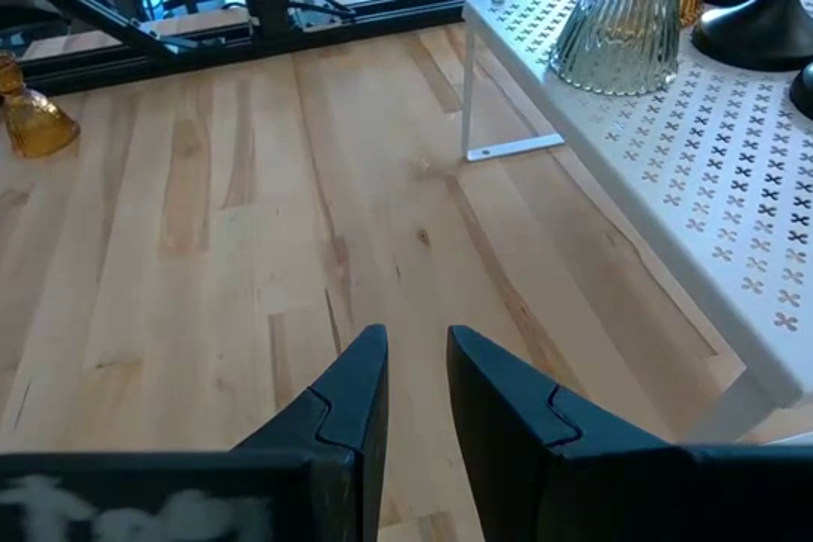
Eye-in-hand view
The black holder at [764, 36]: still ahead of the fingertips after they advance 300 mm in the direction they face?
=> No
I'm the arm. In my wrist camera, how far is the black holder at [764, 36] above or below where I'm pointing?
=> Up 81 mm
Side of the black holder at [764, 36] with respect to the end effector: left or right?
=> Right
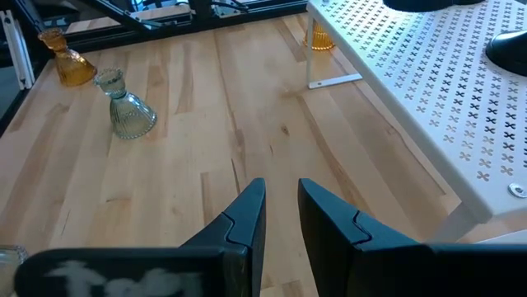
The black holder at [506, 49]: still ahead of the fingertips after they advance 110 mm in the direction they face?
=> Yes
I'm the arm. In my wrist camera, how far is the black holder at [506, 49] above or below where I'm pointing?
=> Up 54 mm
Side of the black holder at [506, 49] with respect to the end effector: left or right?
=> Right
